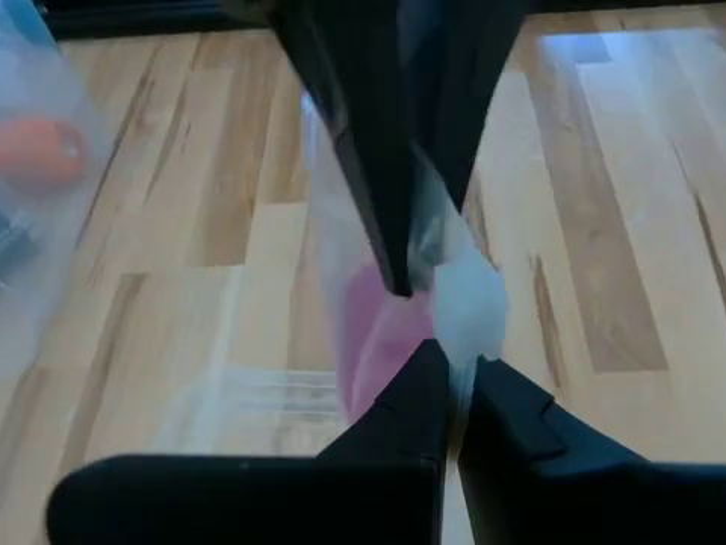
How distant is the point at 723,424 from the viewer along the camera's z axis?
0.255 meters

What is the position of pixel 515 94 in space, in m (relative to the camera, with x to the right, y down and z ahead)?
(0.129, -0.150, 0.408)

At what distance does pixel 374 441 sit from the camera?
0.062 meters

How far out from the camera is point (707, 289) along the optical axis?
297 millimetres

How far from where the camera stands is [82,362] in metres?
0.318

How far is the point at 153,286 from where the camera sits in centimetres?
34.3

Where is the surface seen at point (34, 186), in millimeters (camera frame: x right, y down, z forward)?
(-221, -57, 339)

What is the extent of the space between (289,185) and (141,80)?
0.207 metres

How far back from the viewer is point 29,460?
28.7 centimetres

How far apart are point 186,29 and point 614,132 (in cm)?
41.7

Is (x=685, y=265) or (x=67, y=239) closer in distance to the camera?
(x=685, y=265)

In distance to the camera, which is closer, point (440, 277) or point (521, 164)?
point (440, 277)

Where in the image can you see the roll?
(377,324)

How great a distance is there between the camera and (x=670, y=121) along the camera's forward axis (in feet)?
1.229

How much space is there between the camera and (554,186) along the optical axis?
13.88 inches

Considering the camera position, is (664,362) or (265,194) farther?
(265,194)

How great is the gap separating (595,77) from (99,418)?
452 millimetres
